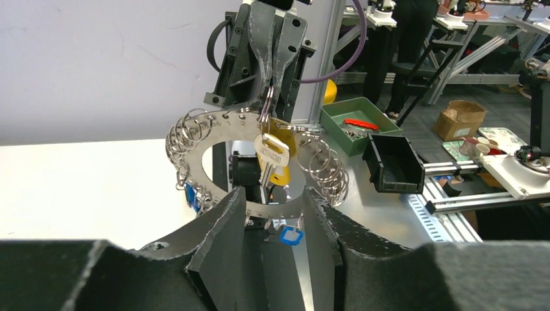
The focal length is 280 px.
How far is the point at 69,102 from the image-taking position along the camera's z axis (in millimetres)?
744

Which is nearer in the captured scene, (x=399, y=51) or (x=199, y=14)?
(x=199, y=14)

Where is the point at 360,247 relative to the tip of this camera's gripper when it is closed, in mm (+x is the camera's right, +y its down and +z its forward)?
(22, 4, -78)

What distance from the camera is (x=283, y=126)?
9.15 inches

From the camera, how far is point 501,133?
2509 mm

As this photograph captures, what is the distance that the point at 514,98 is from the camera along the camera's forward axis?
10.071ft

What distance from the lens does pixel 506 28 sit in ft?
8.37

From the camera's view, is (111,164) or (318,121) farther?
(318,121)

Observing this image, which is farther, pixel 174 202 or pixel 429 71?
pixel 429 71

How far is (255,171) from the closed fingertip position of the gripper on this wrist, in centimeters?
45.6

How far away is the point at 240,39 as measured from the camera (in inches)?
9.70

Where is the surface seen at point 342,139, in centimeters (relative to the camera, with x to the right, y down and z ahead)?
(19.1, -5.6, 84.7)

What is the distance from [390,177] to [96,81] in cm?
82.0

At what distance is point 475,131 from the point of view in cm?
236.2

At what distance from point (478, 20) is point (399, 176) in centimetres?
203.6

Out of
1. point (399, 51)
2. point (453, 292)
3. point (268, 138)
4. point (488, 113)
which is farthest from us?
point (488, 113)

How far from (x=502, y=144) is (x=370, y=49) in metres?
1.43

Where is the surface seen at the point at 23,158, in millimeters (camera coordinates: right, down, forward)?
(-658, 0, 716)

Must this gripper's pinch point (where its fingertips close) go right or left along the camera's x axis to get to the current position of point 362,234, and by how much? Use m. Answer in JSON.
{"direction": "right", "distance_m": 0.027}

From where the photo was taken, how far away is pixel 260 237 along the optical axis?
2.024 feet

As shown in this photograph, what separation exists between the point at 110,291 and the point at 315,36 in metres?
0.80

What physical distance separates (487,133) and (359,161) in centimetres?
231.1

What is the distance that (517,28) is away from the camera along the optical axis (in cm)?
247.3

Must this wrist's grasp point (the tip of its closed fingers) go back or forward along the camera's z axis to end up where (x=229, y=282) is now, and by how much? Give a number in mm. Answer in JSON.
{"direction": "back", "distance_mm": 53}

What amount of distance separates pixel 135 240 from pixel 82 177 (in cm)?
25.2

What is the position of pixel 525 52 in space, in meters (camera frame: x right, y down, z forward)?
(2.613, -1.125, 2.948)

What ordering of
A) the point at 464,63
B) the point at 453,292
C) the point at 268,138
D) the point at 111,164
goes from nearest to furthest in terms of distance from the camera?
the point at 453,292 < the point at 268,138 < the point at 111,164 < the point at 464,63
